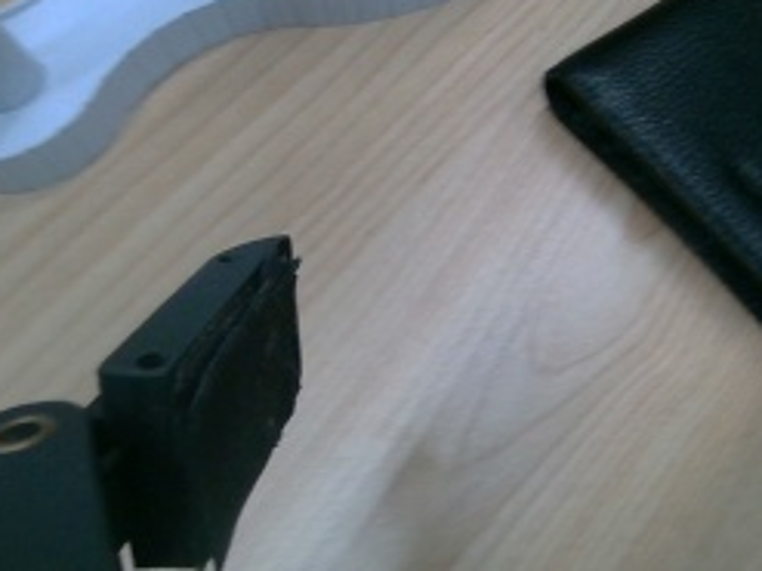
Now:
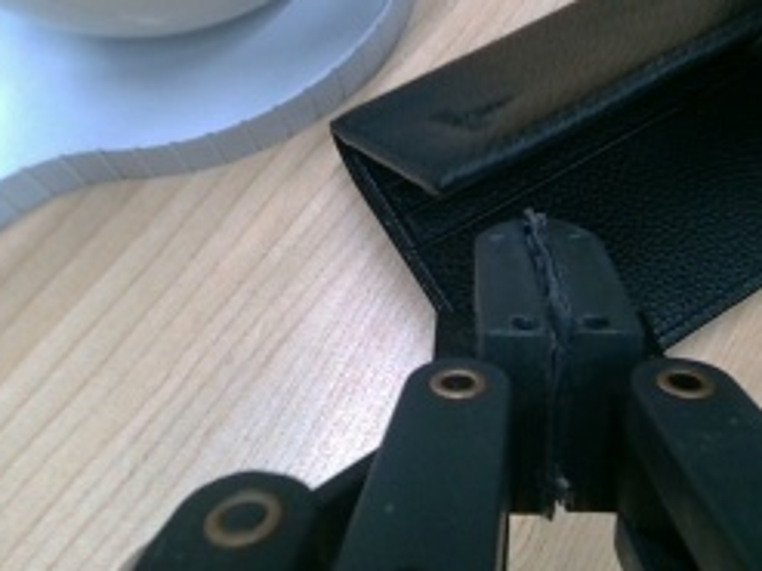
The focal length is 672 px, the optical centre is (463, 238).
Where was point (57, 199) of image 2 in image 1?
[238, 38]
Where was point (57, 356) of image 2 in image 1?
[234, 162]
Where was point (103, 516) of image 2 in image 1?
hidden
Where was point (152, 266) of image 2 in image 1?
[321, 96]
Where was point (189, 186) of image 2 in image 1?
[356, 34]
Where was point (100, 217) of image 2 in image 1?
[275, 55]
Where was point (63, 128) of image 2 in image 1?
out of view
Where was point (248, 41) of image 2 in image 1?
out of view
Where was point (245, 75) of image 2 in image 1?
out of view
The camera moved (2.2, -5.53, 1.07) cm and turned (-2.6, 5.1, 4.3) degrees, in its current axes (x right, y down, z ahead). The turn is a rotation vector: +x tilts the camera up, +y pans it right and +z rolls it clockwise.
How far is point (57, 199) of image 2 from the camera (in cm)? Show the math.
In image 1: (238, 38)
Lens distortion: small
Corrected for the turn = (238, 38) rotated by (2.6, -5.1, -4.3) degrees = (149, 17)
Parallax in y = 17 - 199 = -182 px
Pixels from centre = 17 - 238 = -221 px
Depth = (focal length · move down - pixels from centre · move ahead) / parallax = (672 · (-5.53) - (-221) · 1.07) / (-182) = (-3716.16 - (-236.47)) / (-182) = -3479.69 / (-182) = 19.1 cm
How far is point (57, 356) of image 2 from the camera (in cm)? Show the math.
In image 1: (234, 162)
Lens distortion: small
Corrected for the turn = (234, 162) rotated by (2.6, -5.1, -4.3) degrees = (157, 148)
Parallax in y = 148 - 356 = -208 px
Pixels from centre = 148 - 238 = -90 px
Depth = (focal length · move down - pixels from centre · move ahead) / parallax = (672 · (-5.53) - (-90) · 1.07) / (-208) = (-3716.16 - (-96.3)) / (-208) = -3619.86 / (-208) = 17.4 cm
